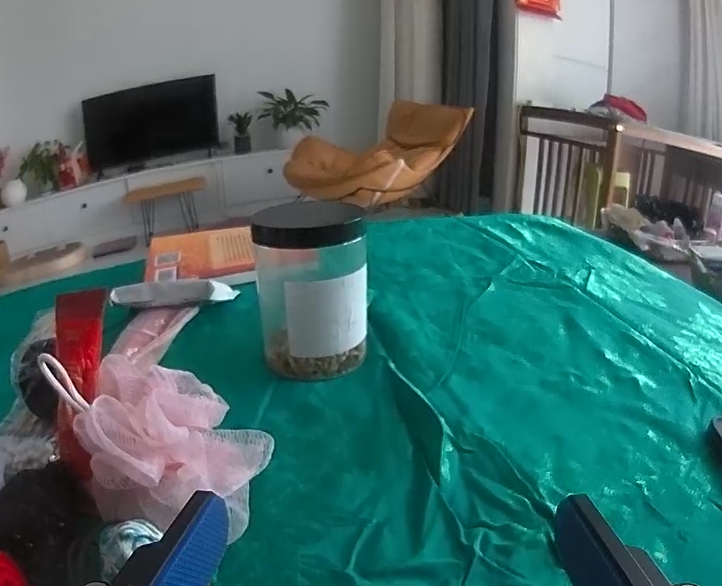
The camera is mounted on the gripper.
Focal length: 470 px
(1) Which one is closer up, the spot at [77, 501] or the spot at [104, 118]?
Solution: The spot at [77, 501].
(2) Which one is closer up, the spot at [521, 167] or the spot at [381, 341]?
Solution: The spot at [381, 341].
(3) Which one is closer up, the spot at [443, 580] or the spot at [668, 23]?
Solution: The spot at [443, 580].
(4) Would you say the spot at [498, 206] sits under 380 cm away from the camera? Yes or no?
Solution: Yes.
